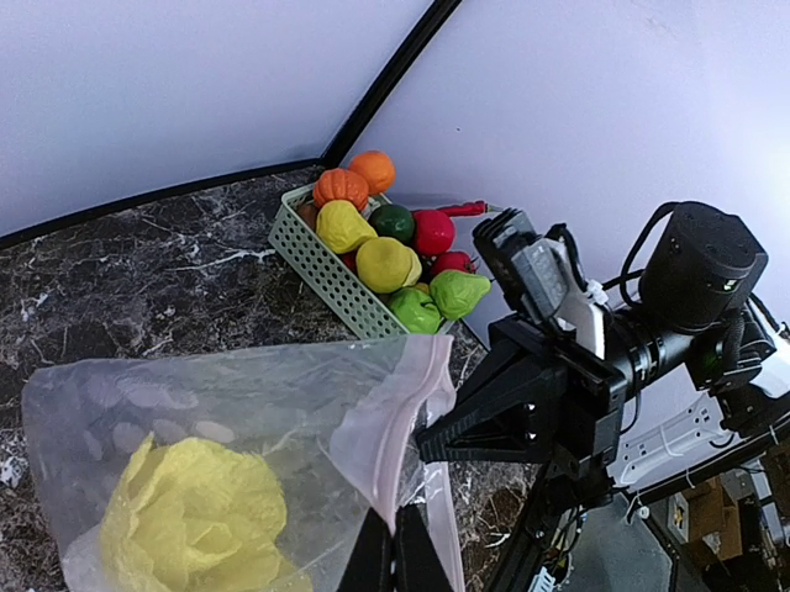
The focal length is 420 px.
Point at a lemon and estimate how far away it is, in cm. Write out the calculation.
Position in the image: (341, 227)
Opposite edges: (323, 205), (358, 247)
Size in pixels = sqrt((358 - 323)^2 + (247 - 205)^2) = 55 px
Real size: about 7.3 cm
Depth = focal length * real size / size in pixels = 420 * 7.3 / 55 = 55.7 cm
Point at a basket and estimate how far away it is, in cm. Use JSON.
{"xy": [322, 270], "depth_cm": 58.0}
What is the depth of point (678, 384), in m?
0.658
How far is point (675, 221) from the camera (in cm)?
19.3
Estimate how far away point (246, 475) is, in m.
0.247
